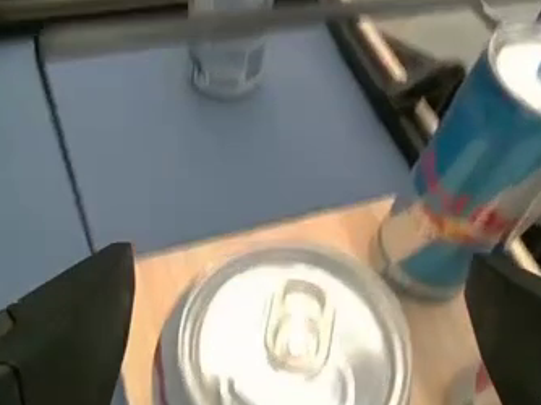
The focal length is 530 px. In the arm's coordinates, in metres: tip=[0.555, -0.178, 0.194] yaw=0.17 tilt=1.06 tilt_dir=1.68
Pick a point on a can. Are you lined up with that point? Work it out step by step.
Can: at (282, 363)
Going straight down, the gripper lands at: (296, 318)
Error right in the image ~ -0.003 m
Error up in the image ~ -0.011 m
Image right, in the arm's axes = (cos(yaw), sin(yaw)) = (cos(0.17), sin(0.17)) = (0.986, 0.169)
Image up, in the arm's axes = (-sin(yaw), cos(yaw)) = (-0.169, 0.986)
Move = error right * image right + error up * image up = -0.003 * (0.986, 0.169) + (-0.011) * (-0.169, 0.986) = (-0.001, -0.011) m
Target = tip + move = (0.555, -0.178) + (-0.001, -0.011) = (0.554, -0.189) m
Distance to move = sqrt((-0.001)**2 + (-0.011)**2) = 0.011 m
Lined up (within 0.02 m)? 0.011 < 0.02, so yes
